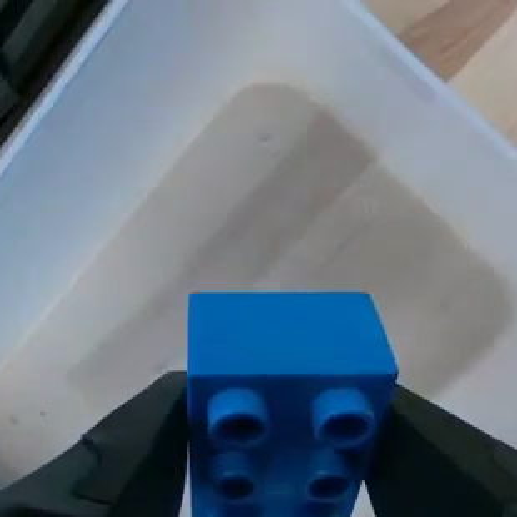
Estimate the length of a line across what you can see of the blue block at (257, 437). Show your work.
Real span ≈ 3.0 cm
Opposite edges: (190, 437), (376, 437)
Span in the image = 376 − 190 = 186 px
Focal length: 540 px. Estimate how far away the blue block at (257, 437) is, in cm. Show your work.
Distance = focal length × real span ÷ span in the image = 540 × 3.0 ÷ 186 = 8.7 cm
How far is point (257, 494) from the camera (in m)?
0.096
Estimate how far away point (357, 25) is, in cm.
15.5
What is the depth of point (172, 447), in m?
0.083
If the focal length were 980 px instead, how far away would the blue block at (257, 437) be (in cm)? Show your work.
Distance = focal length × real span ÷ span in the image = 980 × 3.0 ÷ 186 = 15.8 cm
